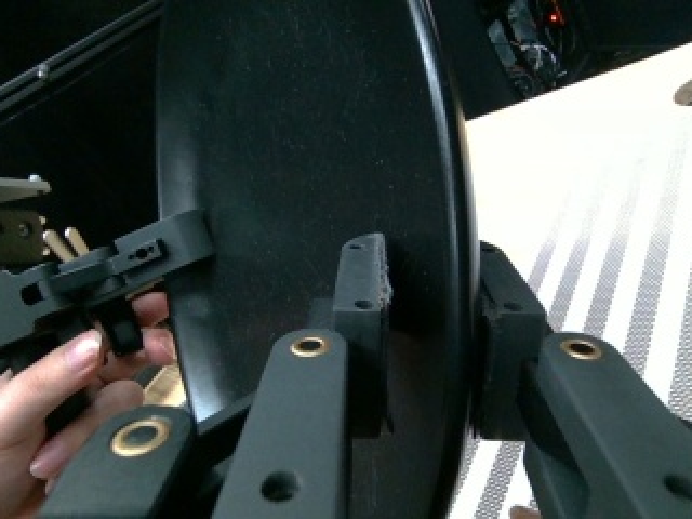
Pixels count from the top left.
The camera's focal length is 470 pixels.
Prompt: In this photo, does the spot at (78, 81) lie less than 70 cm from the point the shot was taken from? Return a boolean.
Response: False

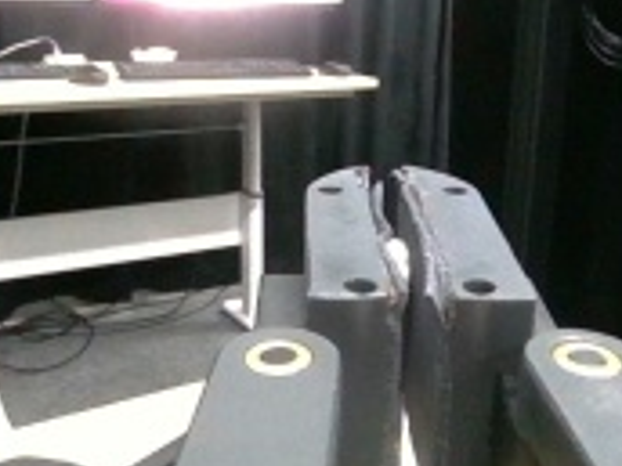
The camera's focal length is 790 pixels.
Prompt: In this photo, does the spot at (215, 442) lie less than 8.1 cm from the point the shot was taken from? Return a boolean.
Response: True

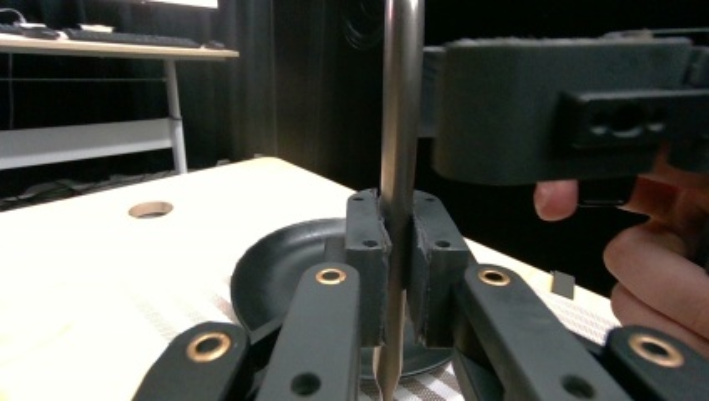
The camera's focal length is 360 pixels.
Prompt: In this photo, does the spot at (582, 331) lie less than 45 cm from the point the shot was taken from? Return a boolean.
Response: True

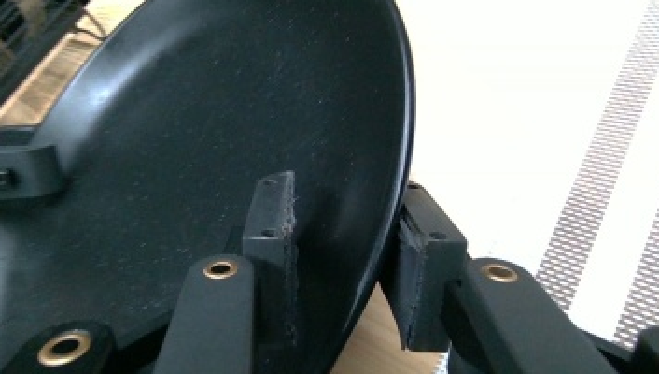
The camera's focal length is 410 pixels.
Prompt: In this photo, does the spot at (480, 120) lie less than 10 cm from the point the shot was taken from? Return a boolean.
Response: False

